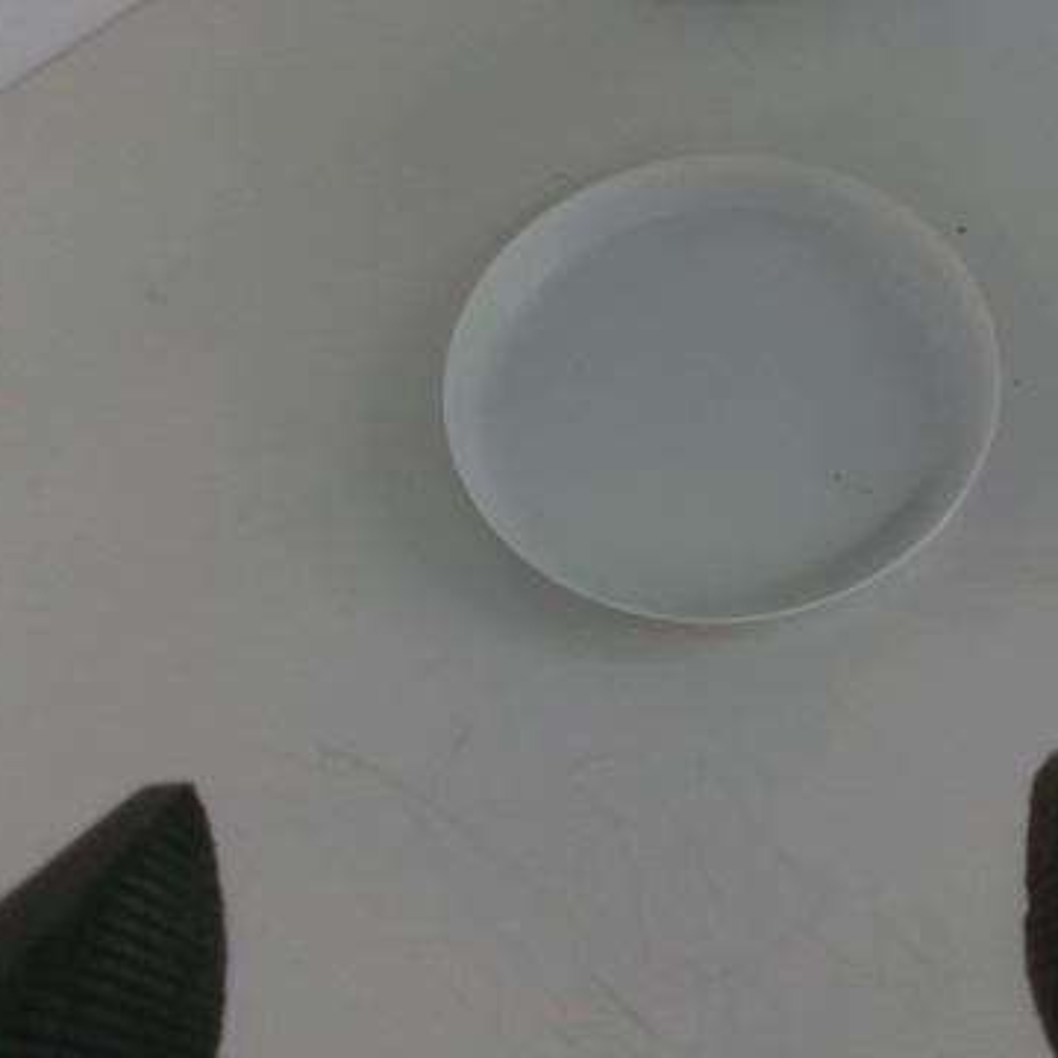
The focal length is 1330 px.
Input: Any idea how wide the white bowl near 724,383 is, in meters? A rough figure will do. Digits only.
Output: 0.19
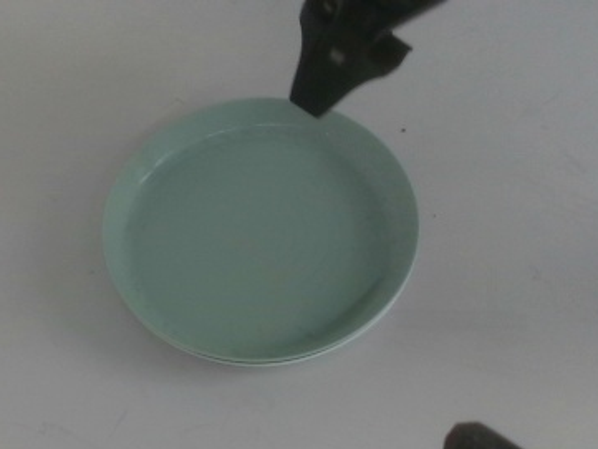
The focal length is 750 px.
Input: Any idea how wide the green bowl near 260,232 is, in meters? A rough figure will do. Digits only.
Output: 0.19
